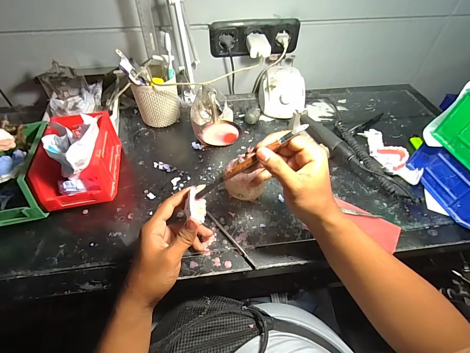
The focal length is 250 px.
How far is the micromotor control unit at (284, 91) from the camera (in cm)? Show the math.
Edges: (281, 65), (281, 119)
True size across the view ≈ 13.5 cm
Size in pixels = 119 - 65 = 54 px
Distance = focal length * true size / size in pixels = 250 * 13.5 / 54 = 62.5 cm
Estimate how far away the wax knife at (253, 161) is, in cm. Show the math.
Edges: (194, 196), (308, 124)
True size across the view ≈ 17.7 cm
Size in pixels = sqrt((308 - 194)^2 + (196 - 124)^2) = 135 px
Distance = focal length * true size / size in pixels = 250 * 17.7 / 135 = 32.8 cm
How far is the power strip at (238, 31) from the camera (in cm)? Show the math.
Edges: (209, 39), (298, 34)
True size across the view ≈ 21.9 cm
Size in pixels = sqrt((298 - 209)^2 + (39 - 34)^2) = 89 px
Distance = focal length * true size / size in pixels = 250 * 21.9 / 89 = 61.5 cm
